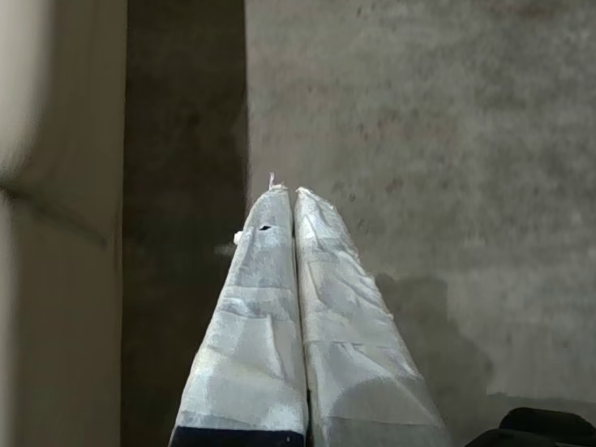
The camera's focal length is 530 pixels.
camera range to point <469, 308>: 26 in
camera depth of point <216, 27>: 27 in
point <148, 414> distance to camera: 24 in
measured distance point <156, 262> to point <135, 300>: 2 in
